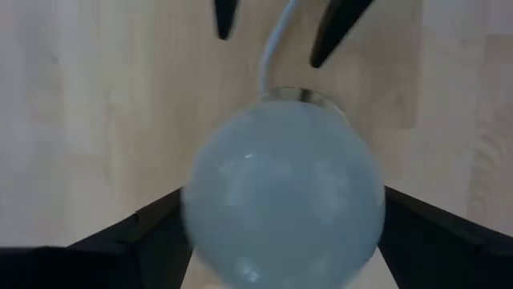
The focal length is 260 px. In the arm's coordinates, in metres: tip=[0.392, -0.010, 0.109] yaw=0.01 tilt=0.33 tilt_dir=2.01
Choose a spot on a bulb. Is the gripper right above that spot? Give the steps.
Bulb: at (284, 195)
Spot straight below the gripper: (282, 192)
Error right in the picture ~ 0.002 m
Error up in the picture ~ 0.007 m
Picture right, in the arm's axes = (cos(yaw), sin(yaw)) = (cos(0.01), sin(0.01)) = (1.000, 0.010)
Picture up, in the arm's axes = (-sin(yaw), cos(yaw)) = (-0.010, 1.000)
Move = error right * picture right + error up * picture up = 0.002 * (1.000, 0.010) + 0.007 * (-0.010, 1.000) = (0.002, 0.007) m
New position = tip + move = (0.392, -0.010) + (0.002, 0.007) = (0.394, -0.003) m
Distance to move = sqrt(0.002**2 + 0.007**2) = 0.007 m
Lined up (within 0.02 m)? 0.007 < 0.02, so yes
